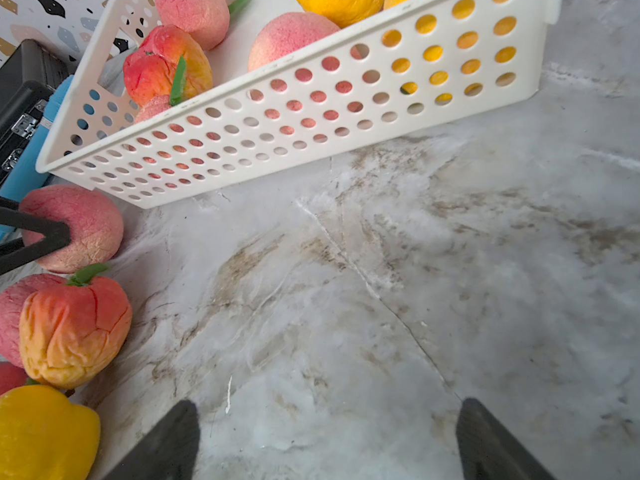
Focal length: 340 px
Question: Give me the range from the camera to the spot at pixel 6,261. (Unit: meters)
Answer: About 0.228 m.

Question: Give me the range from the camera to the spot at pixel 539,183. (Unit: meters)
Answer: About 0.157 m.

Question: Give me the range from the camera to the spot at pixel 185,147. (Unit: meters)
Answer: About 0.215 m.

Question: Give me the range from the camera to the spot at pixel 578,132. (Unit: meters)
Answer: About 0.157 m.

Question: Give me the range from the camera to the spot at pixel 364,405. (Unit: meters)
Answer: About 0.163 m.

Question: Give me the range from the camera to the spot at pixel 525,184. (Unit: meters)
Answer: About 0.161 m.

